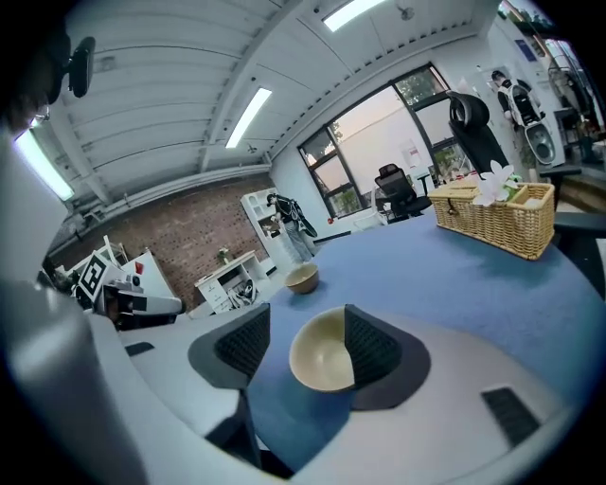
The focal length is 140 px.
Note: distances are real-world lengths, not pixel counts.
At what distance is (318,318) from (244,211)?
11.835ft

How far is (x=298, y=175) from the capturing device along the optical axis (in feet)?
12.186

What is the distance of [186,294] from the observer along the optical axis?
2171 millimetres

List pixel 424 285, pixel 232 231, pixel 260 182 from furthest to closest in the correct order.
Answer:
pixel 260 182 > pixel 232 231 > pixel 424 285

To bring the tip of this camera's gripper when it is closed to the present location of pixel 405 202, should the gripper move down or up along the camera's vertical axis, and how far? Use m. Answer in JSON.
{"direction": "up", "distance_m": 0.632}

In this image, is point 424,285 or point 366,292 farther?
point 366,292

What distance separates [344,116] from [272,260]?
3800 mm

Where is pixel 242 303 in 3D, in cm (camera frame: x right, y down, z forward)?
(-102.4, 105.0, 208.3)

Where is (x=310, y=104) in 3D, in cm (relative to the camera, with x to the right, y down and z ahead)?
(7.6, -279.8, 235.2)

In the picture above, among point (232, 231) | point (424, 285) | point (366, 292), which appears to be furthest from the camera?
point (232, 231)

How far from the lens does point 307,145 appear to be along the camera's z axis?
3.356 metres

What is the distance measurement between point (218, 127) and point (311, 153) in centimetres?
234.9

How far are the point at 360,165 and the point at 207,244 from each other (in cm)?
369.9

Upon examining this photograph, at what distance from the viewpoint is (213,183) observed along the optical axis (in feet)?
9.679

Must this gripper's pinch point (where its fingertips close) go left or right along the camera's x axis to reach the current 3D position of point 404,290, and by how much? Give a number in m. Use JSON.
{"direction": "right", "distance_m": 0.192}

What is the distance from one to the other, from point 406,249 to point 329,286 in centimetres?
23.7

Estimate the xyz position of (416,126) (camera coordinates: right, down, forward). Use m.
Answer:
(2.032, -2.077, 1.851)

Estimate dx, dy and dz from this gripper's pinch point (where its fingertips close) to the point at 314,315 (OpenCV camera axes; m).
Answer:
(0.025, 0.115, 0.182)

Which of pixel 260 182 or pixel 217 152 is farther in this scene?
pixel 260 182

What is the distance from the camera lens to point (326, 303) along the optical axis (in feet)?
1.017

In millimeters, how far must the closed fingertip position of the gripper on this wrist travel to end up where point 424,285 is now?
250

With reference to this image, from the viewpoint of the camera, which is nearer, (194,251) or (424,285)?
(424,285)

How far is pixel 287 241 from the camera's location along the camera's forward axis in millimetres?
3347

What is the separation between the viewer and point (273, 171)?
4.088 m

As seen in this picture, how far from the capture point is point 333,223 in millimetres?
3720

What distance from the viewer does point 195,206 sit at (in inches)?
102.26

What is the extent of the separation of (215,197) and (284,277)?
2.410 meters
